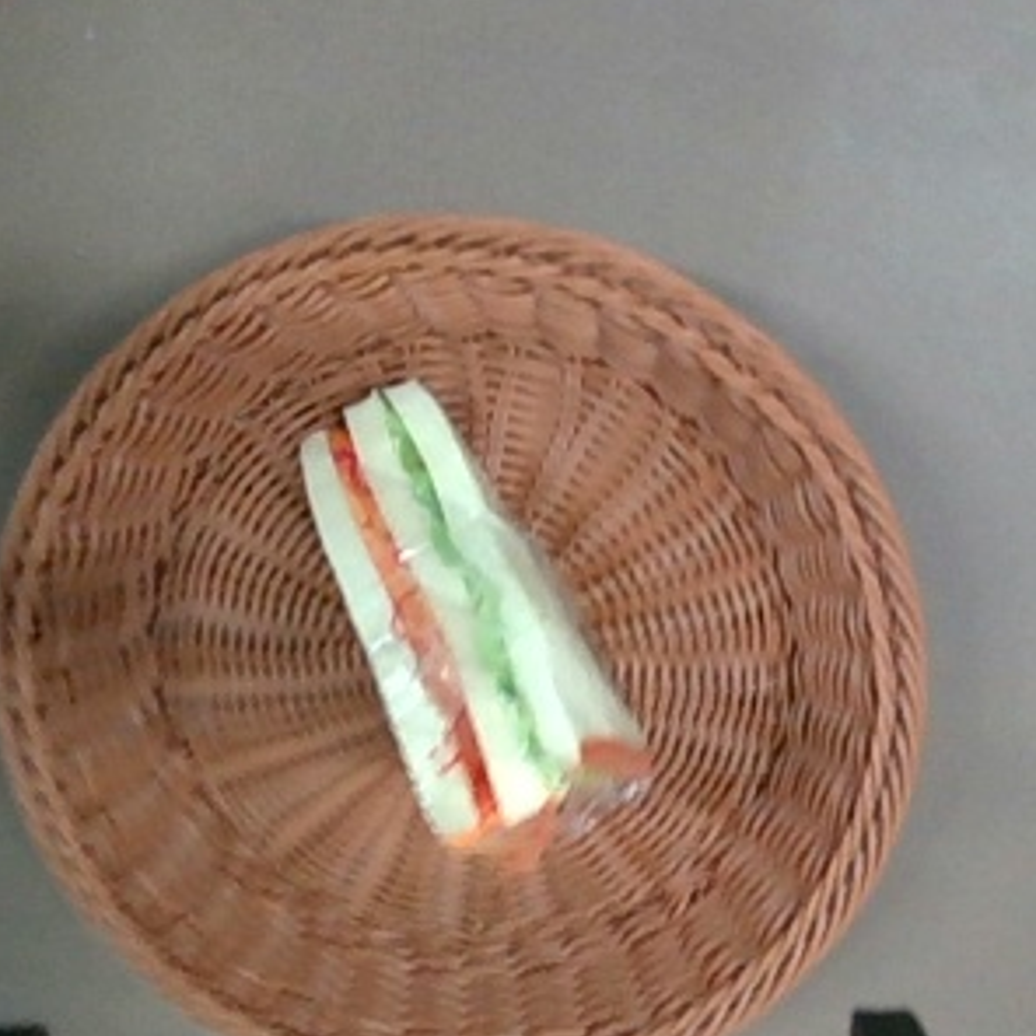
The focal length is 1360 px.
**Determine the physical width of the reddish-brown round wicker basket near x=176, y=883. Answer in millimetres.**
290

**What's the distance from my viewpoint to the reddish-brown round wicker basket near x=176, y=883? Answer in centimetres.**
46.6

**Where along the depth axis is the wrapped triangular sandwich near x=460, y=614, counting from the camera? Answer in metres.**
0.378

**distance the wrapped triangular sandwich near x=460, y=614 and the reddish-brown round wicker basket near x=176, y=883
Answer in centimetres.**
17.0

